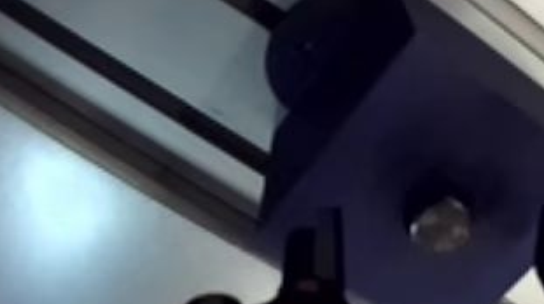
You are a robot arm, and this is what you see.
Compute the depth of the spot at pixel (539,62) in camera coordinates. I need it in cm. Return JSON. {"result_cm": 23}
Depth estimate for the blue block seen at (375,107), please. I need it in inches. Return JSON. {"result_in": 7}
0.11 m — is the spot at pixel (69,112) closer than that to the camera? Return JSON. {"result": false}
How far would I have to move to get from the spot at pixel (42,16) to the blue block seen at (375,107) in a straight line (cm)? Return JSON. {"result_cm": 14}
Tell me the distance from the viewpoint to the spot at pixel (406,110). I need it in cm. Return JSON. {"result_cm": 17}
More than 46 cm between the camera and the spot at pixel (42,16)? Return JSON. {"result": false}
